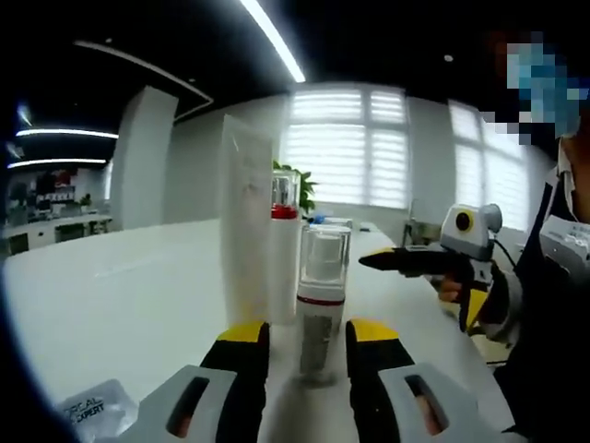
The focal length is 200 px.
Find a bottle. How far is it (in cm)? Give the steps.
Position in the image: (324, 242)
Edge pixels: (297, 301), (343, 305)
Apparent size = √((343 - 297)² + (305 - 301)²) = 46 px
True size ≈ 2.9 cm
Distance = focal length · true size / apparent size = 200 · 2.9 / 46 = 12.6 cm
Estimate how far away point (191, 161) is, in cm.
290.5
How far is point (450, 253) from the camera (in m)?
0.211
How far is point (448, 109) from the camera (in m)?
1.848
